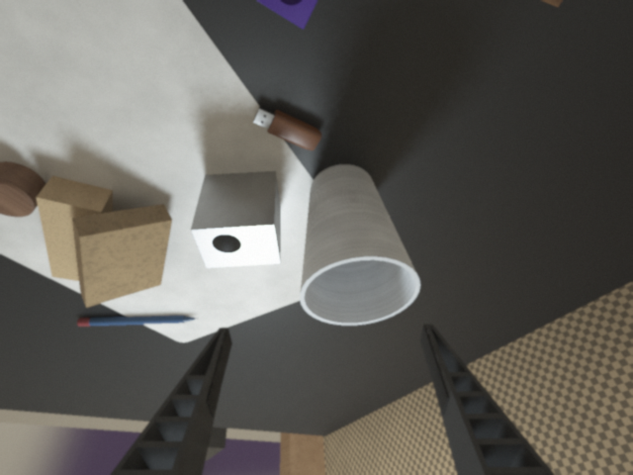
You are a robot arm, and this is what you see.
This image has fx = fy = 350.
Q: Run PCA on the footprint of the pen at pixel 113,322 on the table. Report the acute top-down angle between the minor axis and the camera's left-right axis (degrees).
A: 84
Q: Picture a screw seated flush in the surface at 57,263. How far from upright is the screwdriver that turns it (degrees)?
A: 0
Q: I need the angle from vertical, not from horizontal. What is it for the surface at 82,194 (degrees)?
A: 0
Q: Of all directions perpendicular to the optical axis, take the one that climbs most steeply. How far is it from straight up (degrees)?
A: 43
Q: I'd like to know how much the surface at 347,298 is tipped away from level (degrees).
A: 84
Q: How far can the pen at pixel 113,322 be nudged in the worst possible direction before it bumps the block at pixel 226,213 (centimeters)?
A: 19.0
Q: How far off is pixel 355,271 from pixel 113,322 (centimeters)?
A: 33.6
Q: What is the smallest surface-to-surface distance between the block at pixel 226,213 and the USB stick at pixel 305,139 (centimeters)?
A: 3.4
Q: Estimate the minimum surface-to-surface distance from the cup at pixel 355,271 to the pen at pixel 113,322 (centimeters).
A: 23.8
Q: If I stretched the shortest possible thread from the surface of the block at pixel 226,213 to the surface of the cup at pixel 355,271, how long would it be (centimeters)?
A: 2.1
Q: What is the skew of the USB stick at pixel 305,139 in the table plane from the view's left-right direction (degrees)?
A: 29
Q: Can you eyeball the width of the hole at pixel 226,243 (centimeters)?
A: 2.2
